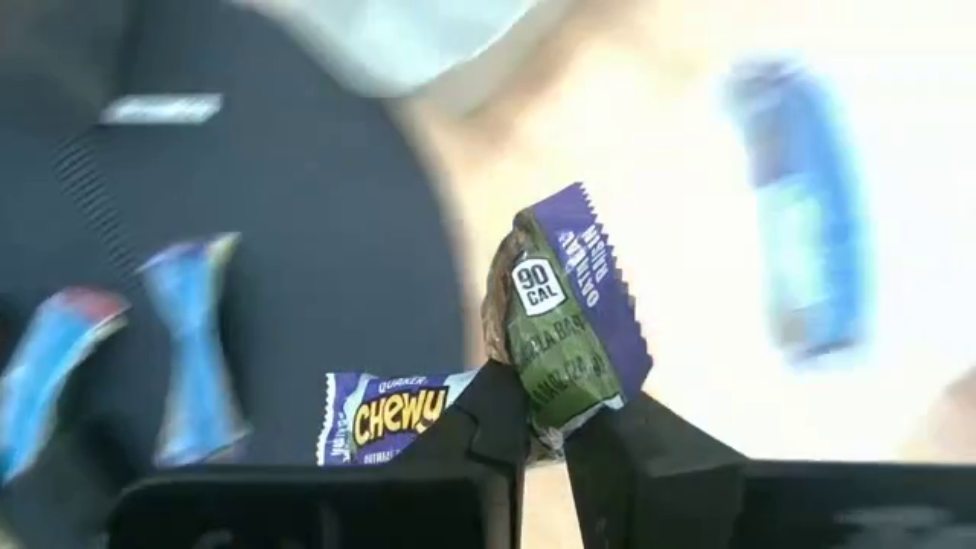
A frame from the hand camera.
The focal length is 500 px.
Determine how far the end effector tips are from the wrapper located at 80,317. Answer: The gap between the jaw tips and the wrapper located at 80,317 is about 0.298 meters.
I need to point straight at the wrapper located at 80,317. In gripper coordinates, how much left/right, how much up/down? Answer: The sideways and vertical offset from the gripper's axis to the wrapper located at 80,317 is 0.245 meters to the left and 0.064 meters down.
